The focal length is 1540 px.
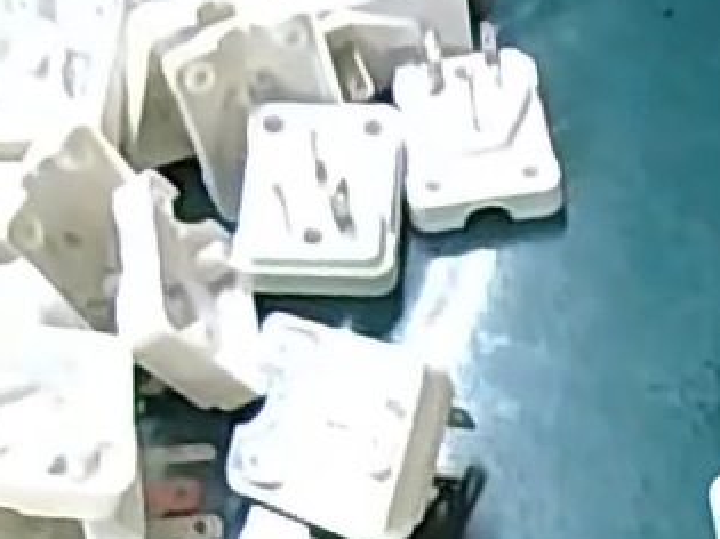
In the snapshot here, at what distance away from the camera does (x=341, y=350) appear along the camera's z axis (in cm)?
31.9

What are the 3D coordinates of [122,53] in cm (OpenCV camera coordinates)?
(-5.6, -5.1, 37.2)

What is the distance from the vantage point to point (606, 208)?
1.224 feet

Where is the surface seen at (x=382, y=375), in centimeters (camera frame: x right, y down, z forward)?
(0.5, 2.1, 31.1)

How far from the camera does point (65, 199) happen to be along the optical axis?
353 millimetres

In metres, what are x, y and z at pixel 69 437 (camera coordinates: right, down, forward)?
(-0.054, 0.031, 0.296)

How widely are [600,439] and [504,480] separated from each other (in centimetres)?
2.3

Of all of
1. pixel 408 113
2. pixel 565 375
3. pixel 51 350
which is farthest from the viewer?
pixel 408 113

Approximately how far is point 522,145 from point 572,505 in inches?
3.76

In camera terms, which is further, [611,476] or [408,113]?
[408,113]

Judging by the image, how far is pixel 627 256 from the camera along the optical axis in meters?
0.361

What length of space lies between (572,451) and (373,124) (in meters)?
0.096

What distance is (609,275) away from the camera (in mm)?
358

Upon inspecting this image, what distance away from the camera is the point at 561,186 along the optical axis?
369mm

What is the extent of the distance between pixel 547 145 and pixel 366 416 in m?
0.095

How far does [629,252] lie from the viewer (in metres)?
0.362

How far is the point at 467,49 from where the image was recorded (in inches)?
15.71

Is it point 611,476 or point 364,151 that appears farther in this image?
point 364,151

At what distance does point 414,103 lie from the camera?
1.251 feet

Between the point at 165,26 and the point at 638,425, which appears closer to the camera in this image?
the point at 638,425

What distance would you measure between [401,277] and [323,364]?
0.049 m

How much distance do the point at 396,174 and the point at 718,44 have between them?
100mm

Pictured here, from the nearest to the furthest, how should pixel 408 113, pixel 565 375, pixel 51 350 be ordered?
1. pixel 51 350
2. pixel 565 375
3. pixel 408 113
